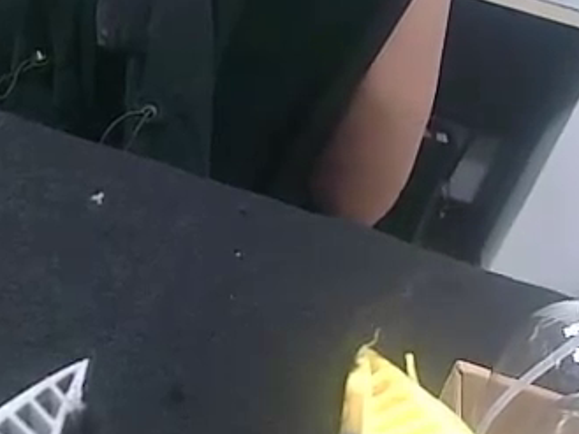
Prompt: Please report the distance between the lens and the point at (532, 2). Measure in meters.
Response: Around 1.532m

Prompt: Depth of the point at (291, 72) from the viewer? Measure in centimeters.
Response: Around 59.0cm

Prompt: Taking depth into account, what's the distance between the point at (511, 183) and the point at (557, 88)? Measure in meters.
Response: Around 0.199m

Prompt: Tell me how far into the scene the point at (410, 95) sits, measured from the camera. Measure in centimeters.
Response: Around 72.1cm

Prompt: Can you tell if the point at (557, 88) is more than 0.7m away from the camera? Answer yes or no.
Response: Yes

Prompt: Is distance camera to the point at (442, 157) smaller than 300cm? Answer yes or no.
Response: Yes

